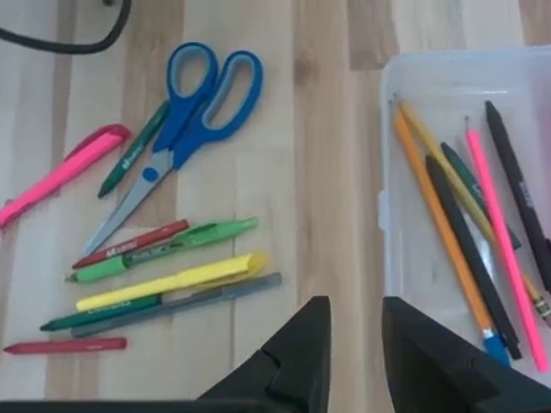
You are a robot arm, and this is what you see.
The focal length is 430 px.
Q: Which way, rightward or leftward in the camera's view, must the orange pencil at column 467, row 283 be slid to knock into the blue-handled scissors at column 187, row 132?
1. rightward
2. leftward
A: 2
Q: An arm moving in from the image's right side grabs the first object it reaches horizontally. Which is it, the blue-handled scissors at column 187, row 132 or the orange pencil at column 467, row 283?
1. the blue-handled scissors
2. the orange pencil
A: 2
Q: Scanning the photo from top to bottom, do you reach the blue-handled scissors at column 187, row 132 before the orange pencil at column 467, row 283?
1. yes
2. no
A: 1
